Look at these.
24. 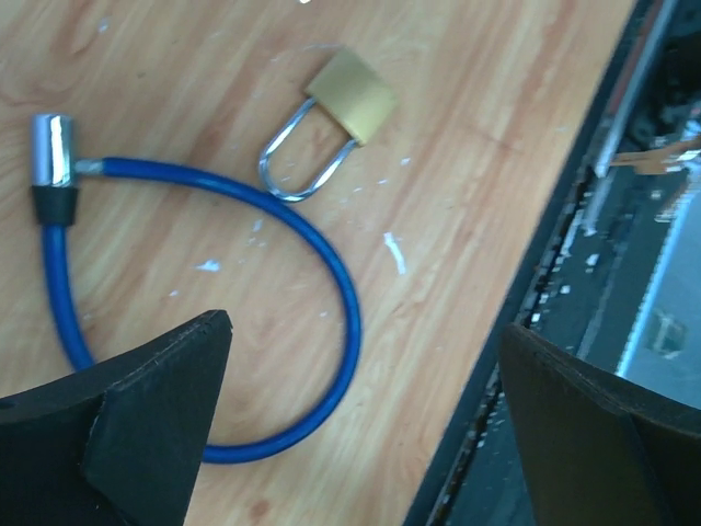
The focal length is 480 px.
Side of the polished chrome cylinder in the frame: left.
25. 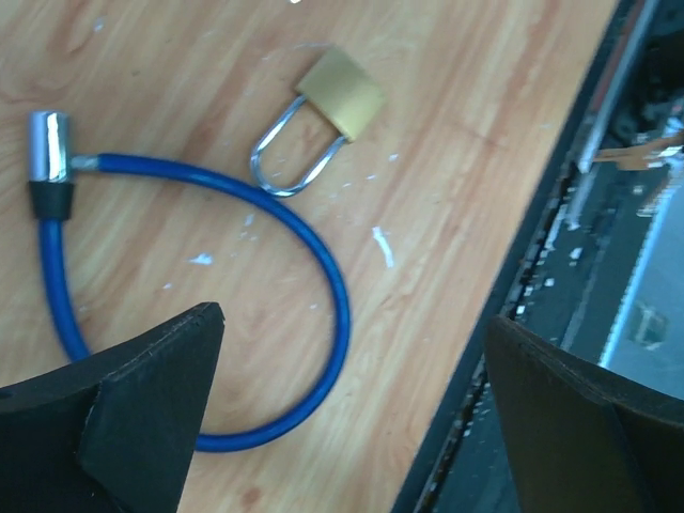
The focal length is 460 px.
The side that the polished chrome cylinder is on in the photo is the left.
